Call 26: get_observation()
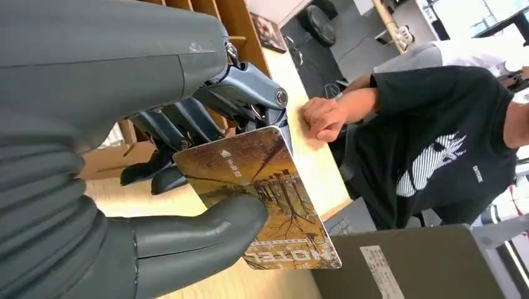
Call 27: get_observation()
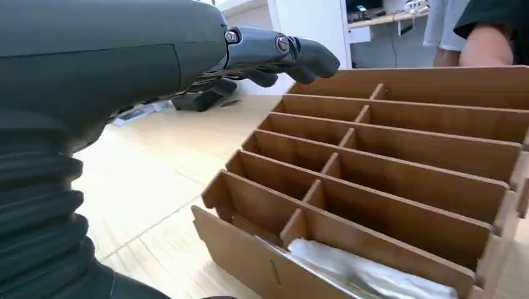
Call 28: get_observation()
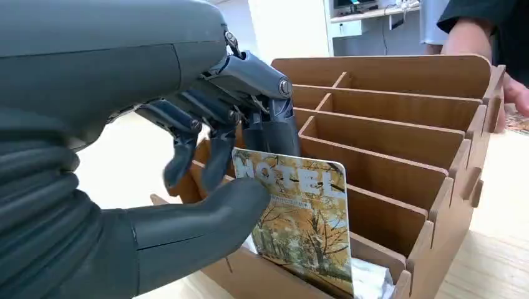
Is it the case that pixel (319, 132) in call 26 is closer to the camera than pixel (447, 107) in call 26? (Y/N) Y.
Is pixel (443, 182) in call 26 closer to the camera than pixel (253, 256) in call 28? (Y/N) N.
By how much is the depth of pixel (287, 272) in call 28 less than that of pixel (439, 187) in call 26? 51.8 centimetres.
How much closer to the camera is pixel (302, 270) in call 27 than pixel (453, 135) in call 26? 45.7 centimetres.
